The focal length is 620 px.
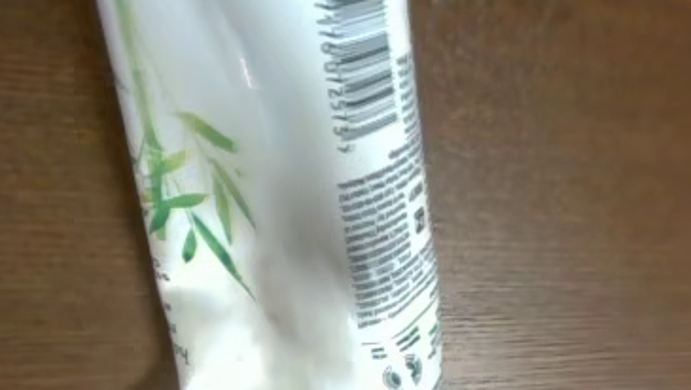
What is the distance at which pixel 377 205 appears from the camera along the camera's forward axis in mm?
108

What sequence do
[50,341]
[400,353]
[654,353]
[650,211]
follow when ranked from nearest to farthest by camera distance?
[400,353] < [50,341] < [650,211] < [654,353]

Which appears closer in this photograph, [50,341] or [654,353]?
[50,341]

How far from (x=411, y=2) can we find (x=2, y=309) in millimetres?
118

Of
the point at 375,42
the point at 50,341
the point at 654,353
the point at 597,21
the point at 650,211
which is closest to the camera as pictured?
the point at 375,42

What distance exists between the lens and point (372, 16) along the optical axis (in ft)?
0.319

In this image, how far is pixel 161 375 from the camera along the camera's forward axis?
0.153 meters

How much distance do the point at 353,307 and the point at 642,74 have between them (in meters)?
0.114

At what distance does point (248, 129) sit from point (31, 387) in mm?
91

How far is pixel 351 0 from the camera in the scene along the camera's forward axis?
0.314 feet

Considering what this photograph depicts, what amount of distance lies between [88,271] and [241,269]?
44mm

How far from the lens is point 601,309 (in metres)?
0.198

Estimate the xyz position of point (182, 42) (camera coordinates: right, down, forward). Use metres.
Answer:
(-0.027, -0.025, 0.103)

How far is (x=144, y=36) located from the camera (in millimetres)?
103

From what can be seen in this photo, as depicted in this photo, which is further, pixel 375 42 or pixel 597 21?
pixel 597 21

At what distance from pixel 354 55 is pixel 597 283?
13.2cm

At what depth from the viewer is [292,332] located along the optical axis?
0.402ft

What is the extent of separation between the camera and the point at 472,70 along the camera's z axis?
15.8cm

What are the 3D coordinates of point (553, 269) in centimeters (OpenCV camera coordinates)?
(6.2, 2.3, 18.6)

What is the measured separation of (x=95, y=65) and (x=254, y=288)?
0.057 meters

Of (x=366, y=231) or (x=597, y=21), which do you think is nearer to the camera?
(x=366, y=231)

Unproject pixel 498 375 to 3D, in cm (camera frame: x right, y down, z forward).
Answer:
(4.8, 5.7, 19.2)

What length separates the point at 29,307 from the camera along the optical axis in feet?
0.449
